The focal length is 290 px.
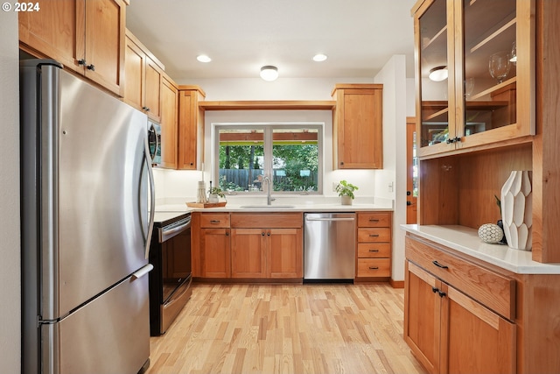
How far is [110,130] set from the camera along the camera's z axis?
145cm

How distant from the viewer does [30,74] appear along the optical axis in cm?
111

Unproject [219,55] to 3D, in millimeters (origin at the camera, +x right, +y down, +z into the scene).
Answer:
(-690, -1489, 3289)

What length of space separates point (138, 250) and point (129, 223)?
0.64 feet

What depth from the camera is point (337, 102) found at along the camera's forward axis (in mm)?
3617

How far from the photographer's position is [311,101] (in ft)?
12.5

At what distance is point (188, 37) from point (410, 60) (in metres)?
2.49

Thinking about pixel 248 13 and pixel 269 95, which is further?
pixel 269 95

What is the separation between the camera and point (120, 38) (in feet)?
6.48

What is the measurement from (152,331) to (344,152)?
273 cm

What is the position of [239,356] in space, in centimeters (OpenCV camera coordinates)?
(-28, 116, 197)

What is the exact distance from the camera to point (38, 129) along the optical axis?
1.11 meters

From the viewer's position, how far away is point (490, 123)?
1.37m

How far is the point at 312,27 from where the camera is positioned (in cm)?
270

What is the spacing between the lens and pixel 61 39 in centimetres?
143

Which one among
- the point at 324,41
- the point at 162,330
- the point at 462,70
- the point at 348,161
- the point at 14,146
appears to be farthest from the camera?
the point at 348,161

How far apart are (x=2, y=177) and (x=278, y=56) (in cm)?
287

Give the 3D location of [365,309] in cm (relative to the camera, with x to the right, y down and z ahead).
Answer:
(80, 115, 271)

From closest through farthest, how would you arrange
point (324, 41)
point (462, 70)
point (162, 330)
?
point (462, 70)
point (162, 330)
point (324, 41)

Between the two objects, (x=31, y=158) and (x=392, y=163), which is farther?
(x=392, y=163)

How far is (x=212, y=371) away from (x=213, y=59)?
10.2 feet

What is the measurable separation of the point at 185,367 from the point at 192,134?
8.45ft

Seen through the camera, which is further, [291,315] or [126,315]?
[291,315]
